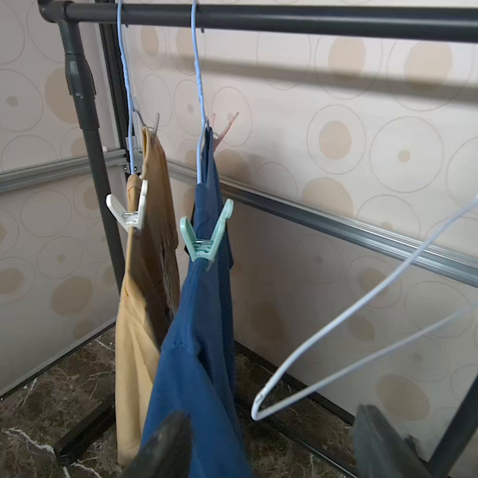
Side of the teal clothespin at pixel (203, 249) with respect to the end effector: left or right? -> Left.
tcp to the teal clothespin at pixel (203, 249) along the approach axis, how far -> 0.165m.
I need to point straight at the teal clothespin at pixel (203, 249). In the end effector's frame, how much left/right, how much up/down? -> 0.058m to the left, then 0.032m down.
